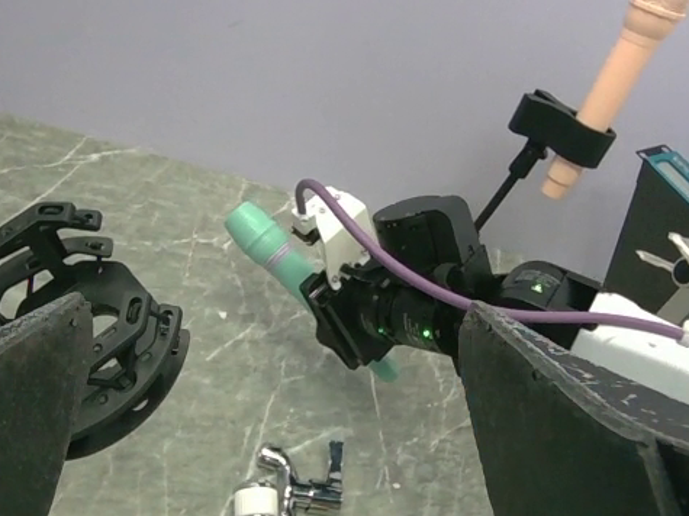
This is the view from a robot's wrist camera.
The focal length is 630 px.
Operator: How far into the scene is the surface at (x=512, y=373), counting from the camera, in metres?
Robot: 0.114 m
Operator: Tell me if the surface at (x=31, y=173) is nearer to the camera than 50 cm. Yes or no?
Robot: No
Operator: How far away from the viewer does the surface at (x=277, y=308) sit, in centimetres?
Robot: 74.6 cm
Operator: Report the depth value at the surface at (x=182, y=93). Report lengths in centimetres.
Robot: 81.1 cm
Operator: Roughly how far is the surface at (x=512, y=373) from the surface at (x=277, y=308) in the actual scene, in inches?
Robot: 25.3 in
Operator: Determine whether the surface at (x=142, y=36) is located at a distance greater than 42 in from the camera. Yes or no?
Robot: No
